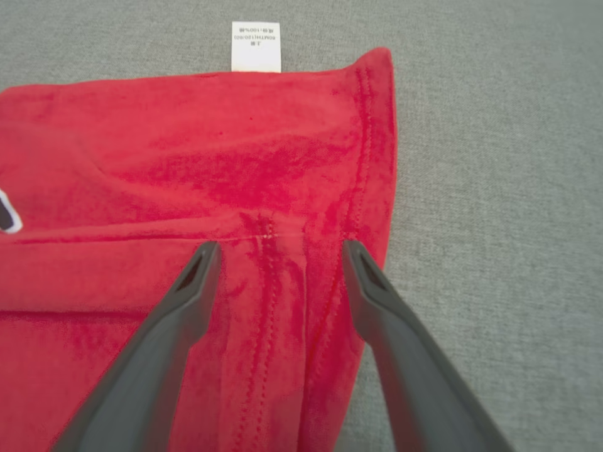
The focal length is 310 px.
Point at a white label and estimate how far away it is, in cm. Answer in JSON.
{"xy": [256, 46], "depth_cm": 16.4}
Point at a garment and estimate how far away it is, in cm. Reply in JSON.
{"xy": [118, 189], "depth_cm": 12.9}
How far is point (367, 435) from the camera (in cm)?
10.1
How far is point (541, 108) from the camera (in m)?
0.17
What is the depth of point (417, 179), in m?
0.14
